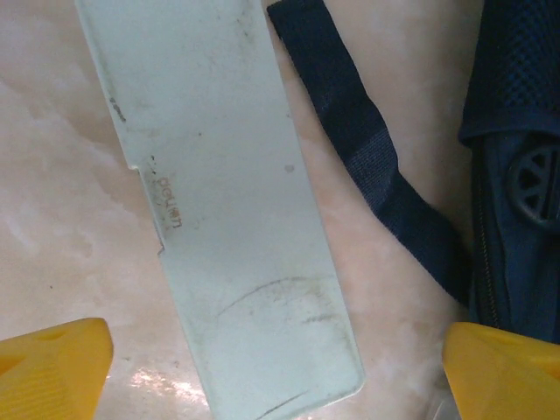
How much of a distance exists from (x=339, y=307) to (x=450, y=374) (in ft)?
0.170

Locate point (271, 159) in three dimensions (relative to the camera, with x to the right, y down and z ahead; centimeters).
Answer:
(-0.1, -2.0, 13.0)

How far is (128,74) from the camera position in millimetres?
120

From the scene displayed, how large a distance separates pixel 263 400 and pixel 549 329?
114 millimetres

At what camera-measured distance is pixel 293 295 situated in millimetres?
134

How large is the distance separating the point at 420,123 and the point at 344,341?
0.351ft

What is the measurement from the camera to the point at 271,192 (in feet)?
0.428

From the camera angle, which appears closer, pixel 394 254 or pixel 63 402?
pixel 63 402

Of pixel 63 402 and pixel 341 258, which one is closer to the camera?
pixel 63 402

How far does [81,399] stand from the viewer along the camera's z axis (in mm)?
82

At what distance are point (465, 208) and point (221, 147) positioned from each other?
12.5 cm

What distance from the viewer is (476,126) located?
0.135 meters

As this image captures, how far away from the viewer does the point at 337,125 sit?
15.3 cm

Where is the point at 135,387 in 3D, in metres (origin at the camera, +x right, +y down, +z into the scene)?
(-0.062, 0.077, 0.151)

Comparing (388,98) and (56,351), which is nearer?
(56,351)

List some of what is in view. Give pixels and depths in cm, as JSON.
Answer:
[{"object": "marbled beige counter", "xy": [61, 175], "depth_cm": 14.1}]

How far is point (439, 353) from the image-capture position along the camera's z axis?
17.4 cm

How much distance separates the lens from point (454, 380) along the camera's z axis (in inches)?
3.53
